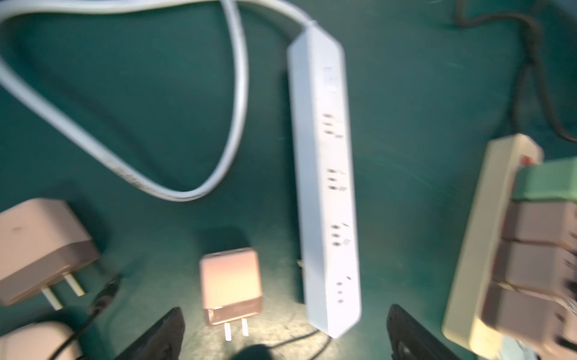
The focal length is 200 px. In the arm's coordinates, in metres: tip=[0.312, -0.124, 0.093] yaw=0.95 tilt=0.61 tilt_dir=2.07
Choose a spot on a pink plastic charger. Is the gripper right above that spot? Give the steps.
Pink plastic charger: pixel (230, 290)
Going straight down, the gripper lands at: (261, 273)
Offset right in the picture ≈ -0.022 m
Offset up in the picture ≈ -0.008 m
Picture right, in the arm's axes = (cos(yaw), sin(yaw)) = (cos(0.95), sin(0.95)) = (0.582, 0.813)
Picture up, in the arm's axes = (-sin(yaw), cos(yaw)) = (-0.813, 0.582)
Move = offset right × picture right + offset up × picture up = -0.022 × (0.582, 0.813) + (-0.008) × (-0.813, 0.582) = (-0.006, -0.023) m
Goal = tip + move = (0.312, -0.124) + (-0.006, -0.023) = (0.306, -0.147) m
Length of the move = √((-0.006)² + (-0.023)²) = 0.024 m
Lined up (within 0.02 m)? 0.024 ≥ 0.02, so no
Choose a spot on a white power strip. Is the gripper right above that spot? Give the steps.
White power strip: pixel (324, 202)
Going straight down, the gripper lands at: (261, 273)
Offset right in the picture ≈ 0.048 m
Offset up in the picture ≈ 0.049 m
Picture right, in the arm's axes = (cos(yaw), sin(yaw)) = (cos(0.95), sin(0.95)) = (0.582, 0.813)
Picture up, in the arm's axes = (-sin(yaw), cos(yaw)) = (-0.813, 0.582)
Move = offset right × picture right + offset up × picture up = 0.048 × (0.582, 0.813) + 0.049 × (-0.813, 0.582) = (-0.012, 0.068) m
Goal = tip + move = (0.312, -0.124) + (-0.012, 0.068) = (0.300, -0.056) m
Length of the move = √((-0.012)² + 0.068²) = 0.069 m
Lined up (within 0.02 m)? 0.069 ≥ 0.02, so no
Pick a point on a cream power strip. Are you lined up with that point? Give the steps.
Cream power strip: pixel (478, 249)
Going straight down, the gripper lands at: (261, 273)
Offset right in the picture ≈ 0.250 m
Offset up in the picture ≈ 0.002 m
Picture right, in the arm's axes = (cos(yaw), sin(yaw)) = (cos(0.95), sin(0.95)) = (0.582, 0.813)
Picture up, in the arm's axes = (-sin(yaw), cos(yaw)) = (-0.813, 0.582)
Move = offset right × picture right + offset up × picture up = 0.250 × (0.582, 0.813) + 0.002 × (-0.813, 0.582) = (0.144, 0.204) m
Goal = tip + move = (0.312, -0.124) + (0.144, 0.204) = (0.456, 0.080) m
Length of the move = √(0.144² + 0.204²) = 0.250 m
Lined up (within 0.02 m)? 0.250 ≥ 0.02, so no
